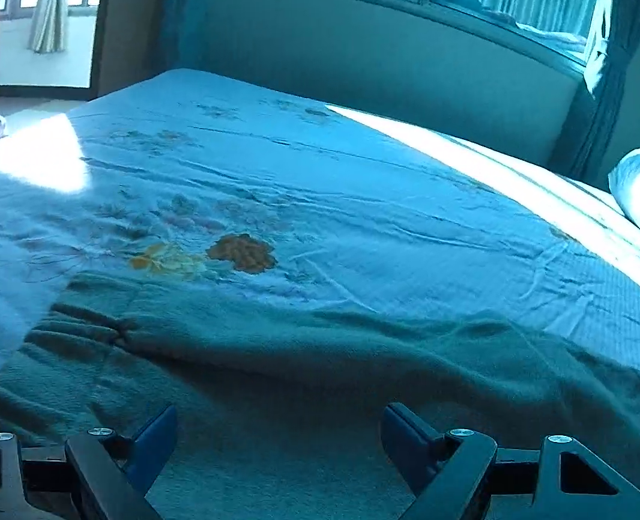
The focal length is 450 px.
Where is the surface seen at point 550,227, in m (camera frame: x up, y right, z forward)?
(0.063, 0.397, 0.702)

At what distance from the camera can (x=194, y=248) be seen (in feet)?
1.27

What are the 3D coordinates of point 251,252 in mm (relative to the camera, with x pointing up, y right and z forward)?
(7, -61, 404)

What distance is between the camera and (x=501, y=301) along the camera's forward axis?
42.6 cm

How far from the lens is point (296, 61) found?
5.234 ft

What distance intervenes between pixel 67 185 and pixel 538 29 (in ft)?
7.64

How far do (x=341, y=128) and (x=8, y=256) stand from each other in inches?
30.96

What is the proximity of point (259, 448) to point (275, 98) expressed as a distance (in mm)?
1083

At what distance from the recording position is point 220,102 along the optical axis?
0.94 m

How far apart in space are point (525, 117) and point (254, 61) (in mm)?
1127

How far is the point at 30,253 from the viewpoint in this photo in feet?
1.02

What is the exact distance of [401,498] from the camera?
0.629 feet

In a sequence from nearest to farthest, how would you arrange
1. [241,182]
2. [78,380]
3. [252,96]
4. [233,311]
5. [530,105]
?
[78,380], [233,311], [241,182], [252,96], [530,105]

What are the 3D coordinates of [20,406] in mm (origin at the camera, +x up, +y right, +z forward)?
(-56, -117, 141)

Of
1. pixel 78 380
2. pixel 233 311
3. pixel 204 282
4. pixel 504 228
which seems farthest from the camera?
pixel 504 228

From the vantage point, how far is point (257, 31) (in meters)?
1.55

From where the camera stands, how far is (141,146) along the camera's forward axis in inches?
22.23

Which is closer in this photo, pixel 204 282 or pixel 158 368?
pixel 158 368

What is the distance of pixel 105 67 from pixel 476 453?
1.96 meters

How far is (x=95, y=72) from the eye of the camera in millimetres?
1618

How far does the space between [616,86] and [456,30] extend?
747 mm

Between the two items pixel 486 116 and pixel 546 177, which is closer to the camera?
pixel 546 177

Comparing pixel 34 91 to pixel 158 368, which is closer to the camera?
pixel 158 368
